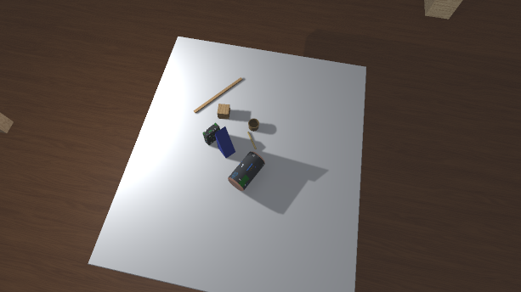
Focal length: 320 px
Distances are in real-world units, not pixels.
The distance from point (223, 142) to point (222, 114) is 0.129 m.
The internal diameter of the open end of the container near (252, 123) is 0.034 m.
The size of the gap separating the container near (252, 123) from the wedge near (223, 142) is 0.090 m.
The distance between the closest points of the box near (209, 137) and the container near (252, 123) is 0.102 m.
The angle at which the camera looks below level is 67°.
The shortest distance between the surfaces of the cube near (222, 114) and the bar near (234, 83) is 0.044 m.
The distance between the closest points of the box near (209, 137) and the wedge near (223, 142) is 0.028 m.
